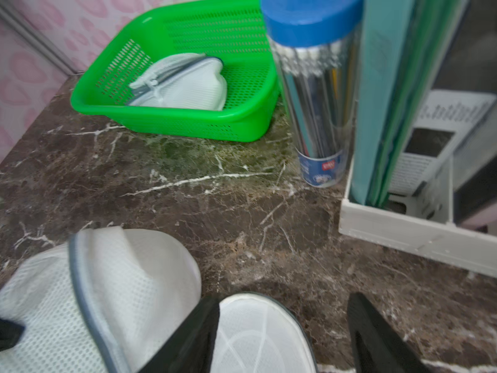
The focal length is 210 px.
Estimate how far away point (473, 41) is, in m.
0.11
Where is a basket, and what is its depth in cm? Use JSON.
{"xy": [215, 27], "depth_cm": 42.1}
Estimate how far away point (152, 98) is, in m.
0.38
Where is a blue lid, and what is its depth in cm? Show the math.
Location: (302, 22)
Endpoints: (265, 23), (357, 23)
Size in the image = 357 - 265 = 92 px
Actual size ≈ 5.6 cm
Distance from the camera = focal length * actual size / size in the image = 210 * 5.6 / 92 = 12.8 cm
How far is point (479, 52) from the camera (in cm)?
11.5
